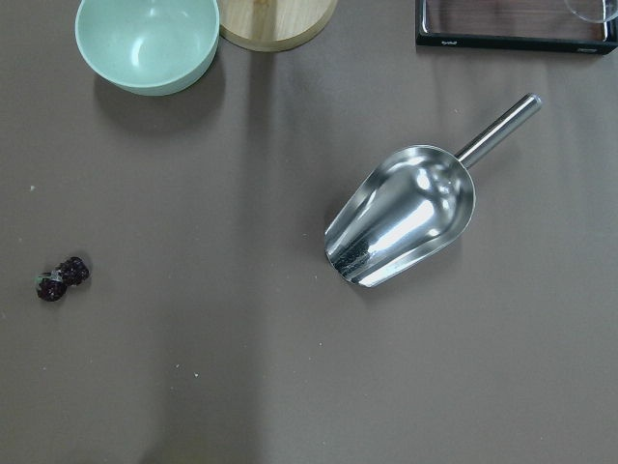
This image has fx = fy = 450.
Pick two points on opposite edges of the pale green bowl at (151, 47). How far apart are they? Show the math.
Actual size ~ 12.7 cm
Edges: (78, 47), (216, 47)
Apparent size = 216 - 78 = 138 px
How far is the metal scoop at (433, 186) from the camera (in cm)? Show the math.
Actual size ~ 24.2 cm
Edges: (339, 271), (535, 95)
Apparent size = sqrt((535 - 339)**2 + (271 - 95)**2) = 263 px
Depth = focal length * actual size / apparent size = 450 * 24.2 / 263 = 41.4 cm
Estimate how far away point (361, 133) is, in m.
0.459
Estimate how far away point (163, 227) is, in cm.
43.8
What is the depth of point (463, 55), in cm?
47.7
